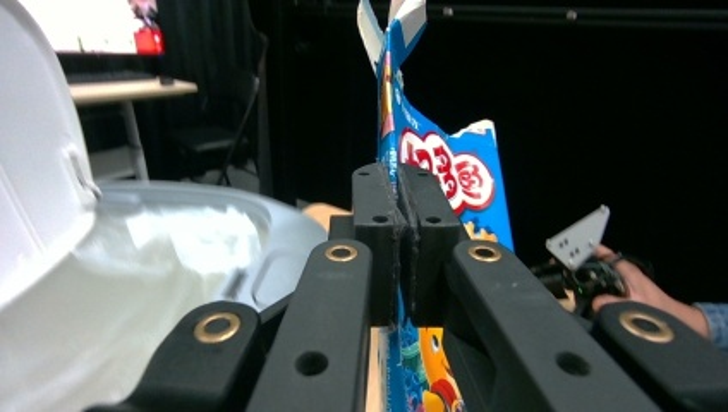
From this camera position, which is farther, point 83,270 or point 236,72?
point 236,72

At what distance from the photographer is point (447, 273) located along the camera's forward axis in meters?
0.083

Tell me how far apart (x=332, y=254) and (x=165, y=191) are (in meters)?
0.212

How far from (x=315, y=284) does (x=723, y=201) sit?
4.076ft

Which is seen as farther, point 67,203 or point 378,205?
point 67,203

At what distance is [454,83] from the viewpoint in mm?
1146

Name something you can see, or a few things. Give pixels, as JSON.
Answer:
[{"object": "snack bag", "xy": [447, 184]}]

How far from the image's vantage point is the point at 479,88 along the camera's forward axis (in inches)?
43.81

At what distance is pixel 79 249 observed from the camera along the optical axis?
226 mm

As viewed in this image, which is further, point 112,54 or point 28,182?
point 112,54

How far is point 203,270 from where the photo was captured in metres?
0.238

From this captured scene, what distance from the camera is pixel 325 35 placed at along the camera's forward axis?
1362 millimetres

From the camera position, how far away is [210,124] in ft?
7.276

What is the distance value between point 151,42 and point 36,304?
6.648ft

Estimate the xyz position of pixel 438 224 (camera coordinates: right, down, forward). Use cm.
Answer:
(1.7, 0.4, 8.4)

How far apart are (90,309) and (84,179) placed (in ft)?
0.272

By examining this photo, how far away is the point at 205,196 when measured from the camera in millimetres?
248

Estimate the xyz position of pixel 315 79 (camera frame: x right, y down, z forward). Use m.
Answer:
(-0.193, -0.497, 1.462)
